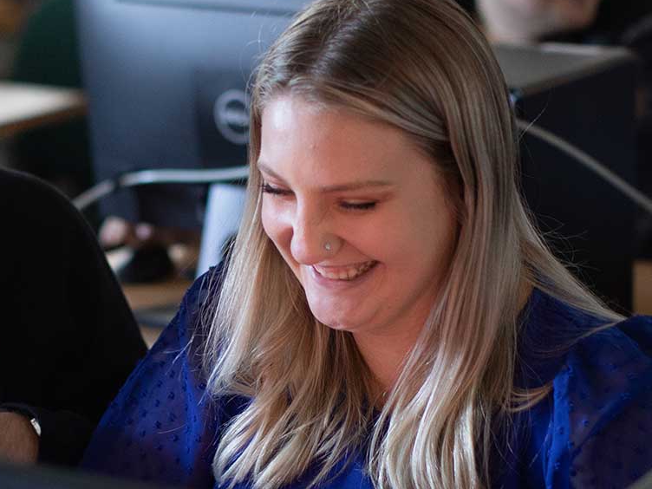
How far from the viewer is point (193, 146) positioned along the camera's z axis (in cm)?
214

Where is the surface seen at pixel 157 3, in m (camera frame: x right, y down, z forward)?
(-0.19, -0.27, 2.12)

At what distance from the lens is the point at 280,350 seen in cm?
147

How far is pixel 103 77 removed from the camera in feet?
7.26

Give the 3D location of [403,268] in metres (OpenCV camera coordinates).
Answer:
(0.06, 0.02, 1.38)

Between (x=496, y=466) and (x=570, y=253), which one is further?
(x=570, y=253)

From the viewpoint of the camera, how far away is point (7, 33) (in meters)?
4.37

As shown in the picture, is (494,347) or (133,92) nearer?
(494,347)

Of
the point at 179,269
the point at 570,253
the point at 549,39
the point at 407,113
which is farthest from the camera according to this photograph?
the point at 549,39

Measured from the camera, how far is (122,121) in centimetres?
220

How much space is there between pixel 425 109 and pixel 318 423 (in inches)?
10.1

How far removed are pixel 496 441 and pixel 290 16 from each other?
77 cm

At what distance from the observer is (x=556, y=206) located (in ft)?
6.16

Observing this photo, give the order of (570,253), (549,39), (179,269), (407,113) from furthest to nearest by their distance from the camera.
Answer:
(549,39) > (179,269) > (570,253) > (407,113)

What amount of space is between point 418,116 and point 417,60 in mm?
41

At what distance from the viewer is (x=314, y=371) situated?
145 cm

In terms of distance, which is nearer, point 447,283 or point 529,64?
point 447,283

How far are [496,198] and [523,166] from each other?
42 centimetres

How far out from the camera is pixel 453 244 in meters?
1.40

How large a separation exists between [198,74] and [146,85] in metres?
0.08

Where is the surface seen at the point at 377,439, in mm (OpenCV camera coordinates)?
(38, 146, 1407)

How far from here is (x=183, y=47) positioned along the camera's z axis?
6.92ft

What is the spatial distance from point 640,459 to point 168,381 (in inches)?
16.9
